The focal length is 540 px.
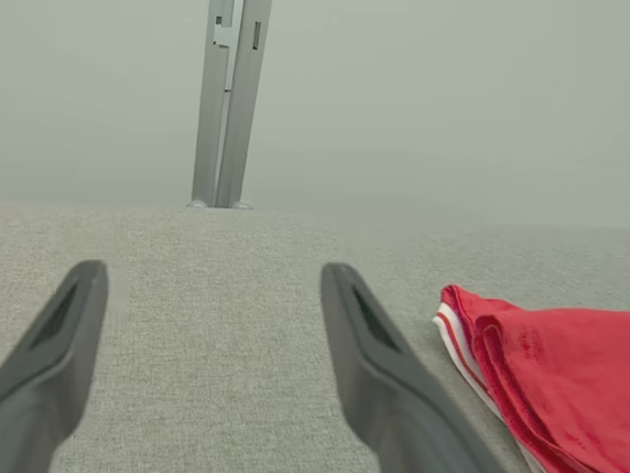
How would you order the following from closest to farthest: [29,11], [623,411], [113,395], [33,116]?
[113,395] < [623,411] < [29,11] < [33,116]

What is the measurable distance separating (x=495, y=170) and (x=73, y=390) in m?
0.943

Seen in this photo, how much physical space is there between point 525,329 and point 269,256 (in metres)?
0.184

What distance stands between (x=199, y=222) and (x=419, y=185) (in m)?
0.543

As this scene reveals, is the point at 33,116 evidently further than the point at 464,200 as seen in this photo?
No

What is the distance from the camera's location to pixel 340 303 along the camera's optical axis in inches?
3.96

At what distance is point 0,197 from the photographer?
0.710 metres

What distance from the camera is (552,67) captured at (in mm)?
895

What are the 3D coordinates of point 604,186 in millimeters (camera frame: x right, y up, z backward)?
(487, 84, -1038)

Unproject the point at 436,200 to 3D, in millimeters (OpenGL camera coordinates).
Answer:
(194, 60, -947)

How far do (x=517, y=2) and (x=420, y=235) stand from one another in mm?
487

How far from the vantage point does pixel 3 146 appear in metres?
0.681

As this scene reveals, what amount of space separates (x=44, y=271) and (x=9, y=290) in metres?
0.030

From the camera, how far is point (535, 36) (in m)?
0.862

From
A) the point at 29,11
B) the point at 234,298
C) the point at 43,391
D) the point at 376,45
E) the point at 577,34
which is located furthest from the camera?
the point at 577,34

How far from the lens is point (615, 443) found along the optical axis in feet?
0.920

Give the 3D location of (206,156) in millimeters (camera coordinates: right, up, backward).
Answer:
(-159, 120, -786)

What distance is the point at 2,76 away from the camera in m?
0.642

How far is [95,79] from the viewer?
2.246 feet

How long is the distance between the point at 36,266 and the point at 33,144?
43.5 cm

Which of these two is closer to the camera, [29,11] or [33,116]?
[29,11]

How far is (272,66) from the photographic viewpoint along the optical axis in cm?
75.8

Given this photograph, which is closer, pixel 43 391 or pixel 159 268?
pixel 43 391
